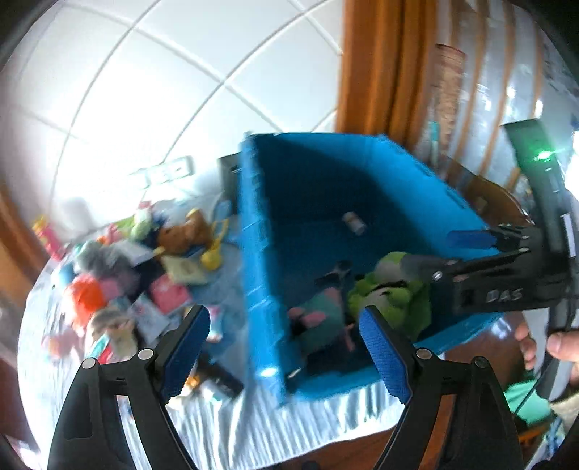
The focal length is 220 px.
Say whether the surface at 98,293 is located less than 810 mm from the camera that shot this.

Yes

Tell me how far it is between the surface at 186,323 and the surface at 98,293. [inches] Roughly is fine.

Around 19 in, point to point.

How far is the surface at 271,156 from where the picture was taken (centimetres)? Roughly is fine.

Roughly 58 cm.

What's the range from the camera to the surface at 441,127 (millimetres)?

The camera is 901 mm from the surface at 441,127.

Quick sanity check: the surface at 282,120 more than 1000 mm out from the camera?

No

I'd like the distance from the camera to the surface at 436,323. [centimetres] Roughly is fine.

I'd say 39 cm.

